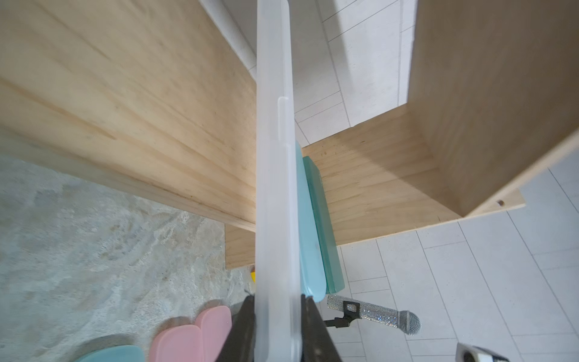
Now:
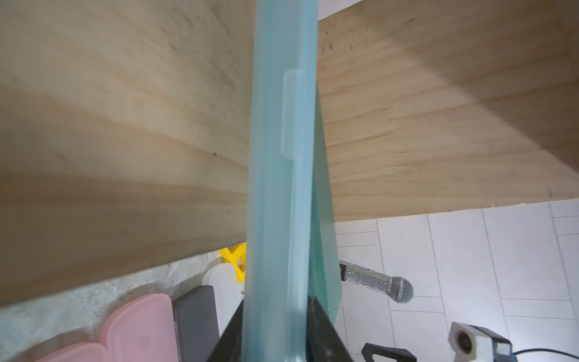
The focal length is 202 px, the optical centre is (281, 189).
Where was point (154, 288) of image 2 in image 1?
[220, 303]
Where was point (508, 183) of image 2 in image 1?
[419, 215]
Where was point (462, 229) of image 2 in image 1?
[459, 269]
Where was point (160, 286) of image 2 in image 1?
[223, 303]
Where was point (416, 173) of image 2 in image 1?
[376, 214]
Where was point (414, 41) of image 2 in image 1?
[366, 150]
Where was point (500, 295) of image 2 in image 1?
[510, 332]
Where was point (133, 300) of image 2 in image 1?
[210, 309]
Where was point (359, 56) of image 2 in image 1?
[340, 157]
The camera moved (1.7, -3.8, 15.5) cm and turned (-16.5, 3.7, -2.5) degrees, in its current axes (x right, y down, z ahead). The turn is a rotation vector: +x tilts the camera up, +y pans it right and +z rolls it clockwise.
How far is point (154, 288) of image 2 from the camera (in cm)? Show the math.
In image 1: (220, 303)
Lens distortion: small, but non-square pixels can throw off triangulation
Depth by eye ≈ 26.0 cm
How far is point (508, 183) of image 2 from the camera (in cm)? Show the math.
In image 1: (419, 215)
Lens distortion: small
Without the rotation = (419, 215) rotated by (16.5, -3.7, 2.5) degrees = (401, 162)
Disparity in x = 401 - 508 = -107 px
Pixels from centre = 401 - 281 = 120 px
Depth = (focal length × move right - pixels from centre × move ahead) / disparity = (202 × 1.7 - 120 × 15.5) / (-107) = (343.4 - 1860) / (-107) = -1516.6 / (-107) = 14.2 cm
